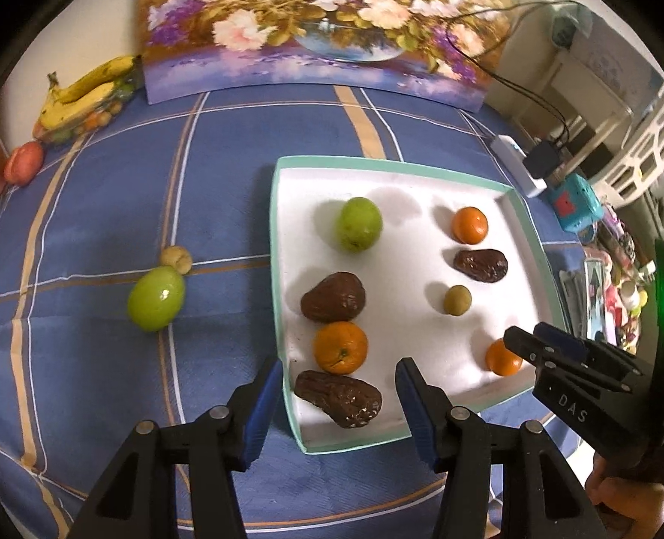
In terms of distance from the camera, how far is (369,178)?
0.251m

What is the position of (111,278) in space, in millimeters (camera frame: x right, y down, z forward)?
(-196, 3, 173)

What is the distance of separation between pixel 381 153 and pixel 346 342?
0.217m

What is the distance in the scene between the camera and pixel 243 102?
288 millimetres

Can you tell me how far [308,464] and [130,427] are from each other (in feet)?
0.468

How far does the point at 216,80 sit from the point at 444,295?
1.366ft

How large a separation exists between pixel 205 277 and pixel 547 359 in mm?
247

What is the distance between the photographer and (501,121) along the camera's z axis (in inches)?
17.43

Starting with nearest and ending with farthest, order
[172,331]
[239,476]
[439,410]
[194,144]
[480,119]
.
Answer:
[439,410]
[239,476]
[172,331]
[194,144]
[480,119]

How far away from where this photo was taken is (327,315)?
174 millimetres

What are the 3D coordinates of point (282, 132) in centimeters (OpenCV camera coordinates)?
(-5.6, -15.7, 26.7)

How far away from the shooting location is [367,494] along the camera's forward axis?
0.138 m

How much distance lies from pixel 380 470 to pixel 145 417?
0.183 metres

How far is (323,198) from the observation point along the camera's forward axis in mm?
238

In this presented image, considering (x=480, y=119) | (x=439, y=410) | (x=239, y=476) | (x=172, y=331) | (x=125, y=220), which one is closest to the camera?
(x=439, y=410)

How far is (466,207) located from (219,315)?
0.244 meters

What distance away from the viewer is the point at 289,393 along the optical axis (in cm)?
15.5

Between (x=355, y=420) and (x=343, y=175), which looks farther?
(x=343, y=175)

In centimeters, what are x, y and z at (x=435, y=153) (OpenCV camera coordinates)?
(13.4, -15.5, 30.2)

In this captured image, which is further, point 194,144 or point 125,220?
point 194,144

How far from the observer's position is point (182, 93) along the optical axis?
0.286m

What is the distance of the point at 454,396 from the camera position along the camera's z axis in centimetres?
18.4

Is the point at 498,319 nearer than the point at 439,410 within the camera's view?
No
